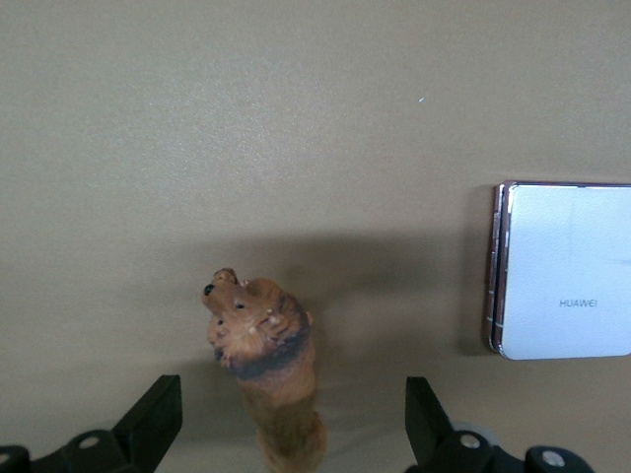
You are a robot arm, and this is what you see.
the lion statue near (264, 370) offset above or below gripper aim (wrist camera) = Up by 2.3 centimeters.
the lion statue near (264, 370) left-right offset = Left by 0.7 centimeters.
